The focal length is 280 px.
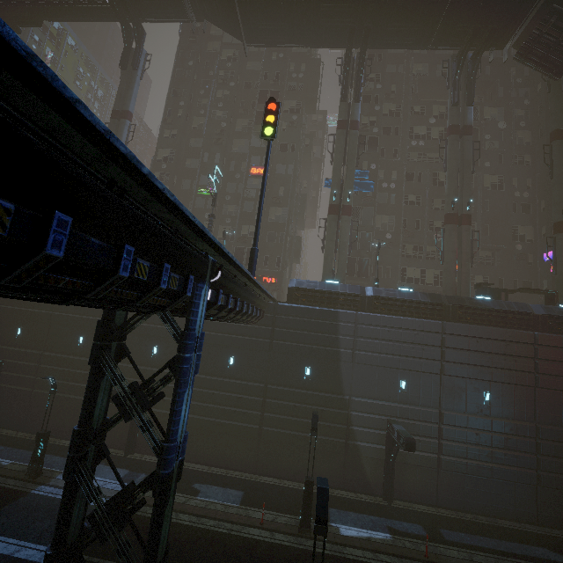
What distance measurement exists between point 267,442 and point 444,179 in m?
33.8

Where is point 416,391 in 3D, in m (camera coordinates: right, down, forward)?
(9.35, 7.65, 19.50)

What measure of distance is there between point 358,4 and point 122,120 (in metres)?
25.4

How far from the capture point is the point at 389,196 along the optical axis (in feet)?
110

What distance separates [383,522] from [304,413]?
714 cm

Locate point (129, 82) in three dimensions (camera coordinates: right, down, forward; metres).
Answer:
(-16.86, -22.14, 31.28)

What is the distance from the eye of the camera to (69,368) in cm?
2197

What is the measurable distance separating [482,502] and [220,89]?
48.1 meters

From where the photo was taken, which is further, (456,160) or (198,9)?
(198,9)

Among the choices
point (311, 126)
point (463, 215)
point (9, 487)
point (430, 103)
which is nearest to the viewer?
point (9, 487)

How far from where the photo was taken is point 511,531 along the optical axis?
653 inches

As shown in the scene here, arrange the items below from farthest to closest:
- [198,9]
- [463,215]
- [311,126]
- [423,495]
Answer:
1. [311,126]
2. [198,9]
3. [463,215]
4. [423,495]

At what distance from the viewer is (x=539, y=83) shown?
33.5m

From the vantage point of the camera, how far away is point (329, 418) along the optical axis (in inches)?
768

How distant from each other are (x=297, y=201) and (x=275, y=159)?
19.5 ft

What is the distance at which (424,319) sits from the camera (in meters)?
20.1

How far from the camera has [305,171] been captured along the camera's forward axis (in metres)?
43.6

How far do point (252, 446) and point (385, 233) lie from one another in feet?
84.7

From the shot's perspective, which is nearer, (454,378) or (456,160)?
(454,378)

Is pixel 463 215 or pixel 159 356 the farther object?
pixel 463 215

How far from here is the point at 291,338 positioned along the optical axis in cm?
2066

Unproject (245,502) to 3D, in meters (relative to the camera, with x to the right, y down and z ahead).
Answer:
(-2.05, 12.76, 16.23)

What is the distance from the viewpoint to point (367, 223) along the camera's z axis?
3180cm
